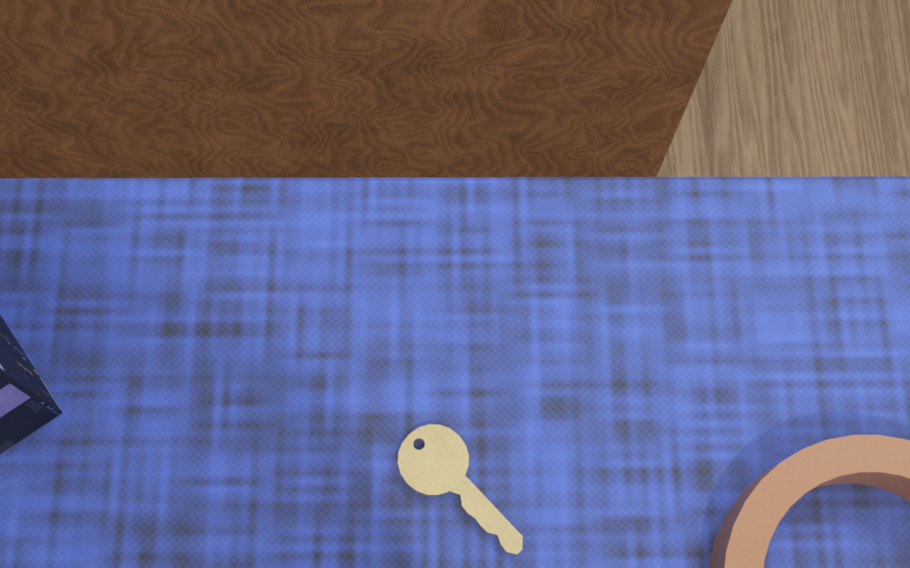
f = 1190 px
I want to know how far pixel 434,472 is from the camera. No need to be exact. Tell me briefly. Pixel 434,472 lies at roughly 40 cm from the camera.
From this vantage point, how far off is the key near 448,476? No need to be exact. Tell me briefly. Relative to the camera, the key near 448,476 sits at a depth of 40 cm.
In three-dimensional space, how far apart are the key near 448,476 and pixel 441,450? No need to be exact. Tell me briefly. The straight-line distance between the key near 448,476 and pixel 441,450 is 1 cm.
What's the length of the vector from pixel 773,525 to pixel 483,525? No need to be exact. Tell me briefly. The Euclidean distance from pixel 773,525 to pixel 483,525 measures 9 cm.
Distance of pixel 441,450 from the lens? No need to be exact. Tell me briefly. Along the camera's viewing axis, pixel 441,450 is 40 cm out.
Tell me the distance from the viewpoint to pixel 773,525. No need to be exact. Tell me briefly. In this image, the depth of pixel 773,525 is roughly 38 cm.
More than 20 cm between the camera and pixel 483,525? Yep
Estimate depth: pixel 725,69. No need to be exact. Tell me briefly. Pixel 725,69 has a depth from the camera of 143 cm.
